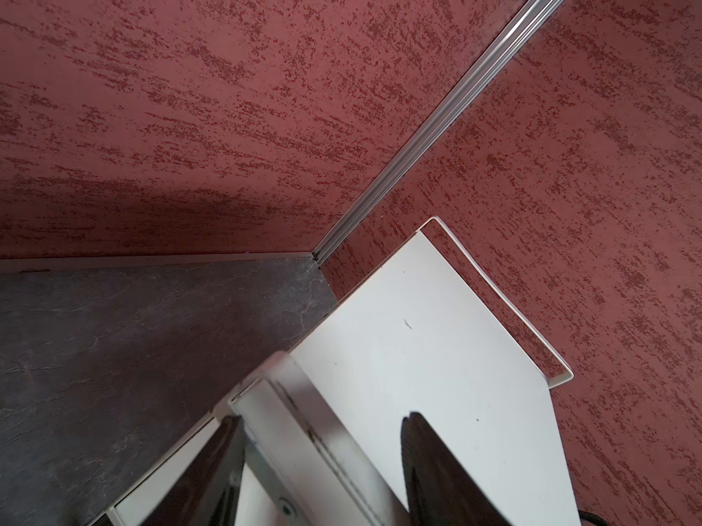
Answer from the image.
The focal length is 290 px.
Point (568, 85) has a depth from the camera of 538 mm.
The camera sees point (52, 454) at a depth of 277 mm.
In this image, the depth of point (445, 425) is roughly 168 mm.
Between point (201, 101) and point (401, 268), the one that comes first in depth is point (401, 268).
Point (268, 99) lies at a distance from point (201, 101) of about 88 mm.
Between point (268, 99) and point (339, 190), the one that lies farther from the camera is point (339, 190).
